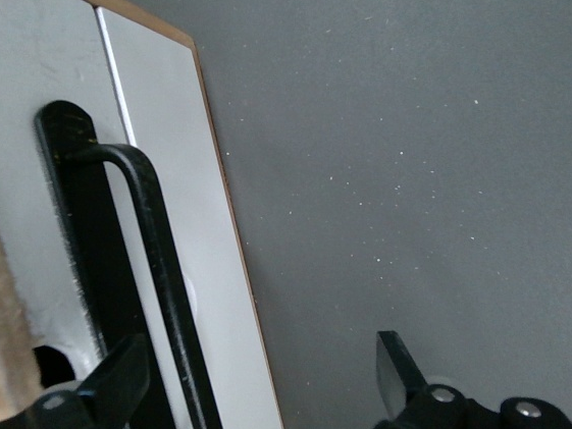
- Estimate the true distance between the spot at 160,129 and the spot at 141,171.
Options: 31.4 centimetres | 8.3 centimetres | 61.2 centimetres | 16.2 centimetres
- 8.3 centimetres
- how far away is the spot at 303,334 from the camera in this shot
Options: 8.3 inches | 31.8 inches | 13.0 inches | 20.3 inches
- 13.0 inches
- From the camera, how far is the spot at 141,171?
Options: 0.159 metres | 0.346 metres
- 0.159 metres
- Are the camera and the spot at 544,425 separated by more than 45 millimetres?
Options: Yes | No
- Yes
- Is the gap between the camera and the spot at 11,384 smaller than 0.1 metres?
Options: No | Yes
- No
